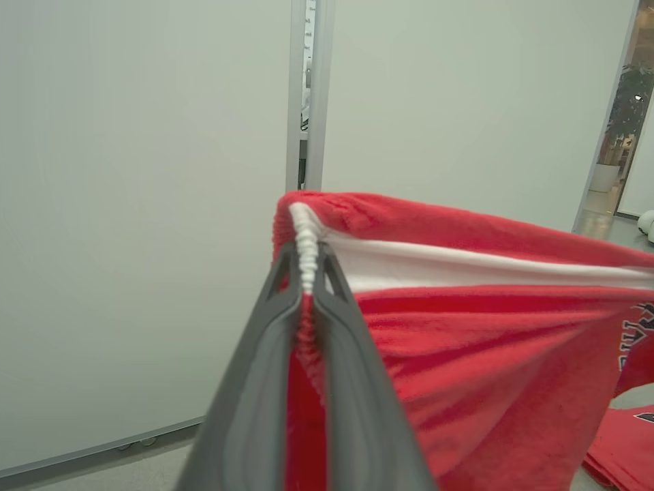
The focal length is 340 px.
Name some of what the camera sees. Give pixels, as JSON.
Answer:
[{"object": "garment", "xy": [472, 368]}]

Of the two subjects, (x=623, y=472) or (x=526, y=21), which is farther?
(x=526, y=21)

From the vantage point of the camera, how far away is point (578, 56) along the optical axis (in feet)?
2.505

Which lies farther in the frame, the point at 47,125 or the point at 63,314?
the point at 63,314

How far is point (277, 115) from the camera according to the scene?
506mm

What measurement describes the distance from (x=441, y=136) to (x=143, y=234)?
56.9 cm

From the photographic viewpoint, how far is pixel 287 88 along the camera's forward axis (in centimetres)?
49.9

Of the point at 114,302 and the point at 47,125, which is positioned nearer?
the point at 47,125

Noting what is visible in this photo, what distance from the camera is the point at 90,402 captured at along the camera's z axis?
51.7cm

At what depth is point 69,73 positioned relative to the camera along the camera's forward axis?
362mm

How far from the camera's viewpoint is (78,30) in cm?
35.0

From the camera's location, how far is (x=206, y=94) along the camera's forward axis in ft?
1.467

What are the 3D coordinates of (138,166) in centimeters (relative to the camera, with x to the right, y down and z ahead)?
(-26.3, -11.1, 43.7)

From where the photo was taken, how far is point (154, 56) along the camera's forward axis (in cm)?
40.0

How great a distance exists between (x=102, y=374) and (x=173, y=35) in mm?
527

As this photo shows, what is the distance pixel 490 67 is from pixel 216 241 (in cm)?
61.9

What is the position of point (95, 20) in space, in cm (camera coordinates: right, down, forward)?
(-27.7, -27.0, 35.5)

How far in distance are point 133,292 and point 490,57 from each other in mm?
775
